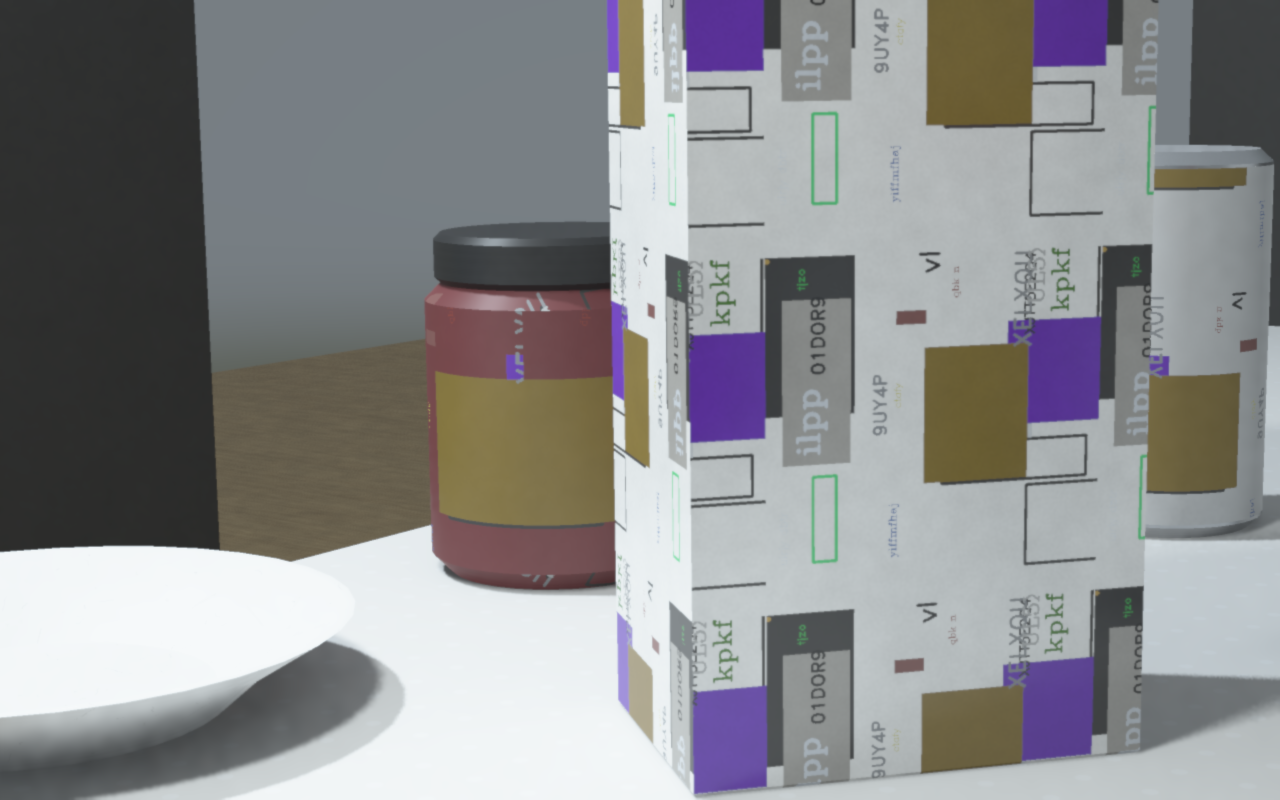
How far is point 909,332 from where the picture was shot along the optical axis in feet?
1.388

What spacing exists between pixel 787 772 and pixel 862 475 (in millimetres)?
64

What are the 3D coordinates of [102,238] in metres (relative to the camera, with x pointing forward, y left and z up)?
(1.682, 0.439, 0.132)

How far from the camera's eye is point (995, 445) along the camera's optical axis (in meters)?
0.432

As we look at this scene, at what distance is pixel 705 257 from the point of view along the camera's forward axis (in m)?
0.410

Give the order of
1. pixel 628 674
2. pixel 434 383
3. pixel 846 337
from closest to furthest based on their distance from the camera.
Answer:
pixel 846 337
pixel 628 674
pixel 434 383

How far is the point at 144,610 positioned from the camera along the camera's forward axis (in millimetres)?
545

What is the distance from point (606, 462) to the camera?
59.2cm

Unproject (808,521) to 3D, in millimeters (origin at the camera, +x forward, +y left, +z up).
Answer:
(424, -35, -25)

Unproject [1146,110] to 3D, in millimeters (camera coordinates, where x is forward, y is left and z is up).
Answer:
(428, -105, 60)

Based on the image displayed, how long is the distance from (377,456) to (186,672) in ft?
13.744

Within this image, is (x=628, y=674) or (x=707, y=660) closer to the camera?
(x=707, y=660)

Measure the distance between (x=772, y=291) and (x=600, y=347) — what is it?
176mm

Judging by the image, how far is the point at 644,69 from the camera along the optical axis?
43.5cm

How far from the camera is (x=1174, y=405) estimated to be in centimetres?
64.4

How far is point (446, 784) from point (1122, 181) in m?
0.191

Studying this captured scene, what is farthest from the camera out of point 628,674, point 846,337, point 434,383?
point 434,383

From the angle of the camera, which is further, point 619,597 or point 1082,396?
point 619,597

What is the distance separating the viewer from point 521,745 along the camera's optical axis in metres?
0.462

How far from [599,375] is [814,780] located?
0.184m

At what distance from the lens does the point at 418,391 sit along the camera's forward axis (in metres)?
5.619

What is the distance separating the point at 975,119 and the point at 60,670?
263 millimetres

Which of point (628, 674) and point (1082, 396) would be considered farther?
point (628, 674)
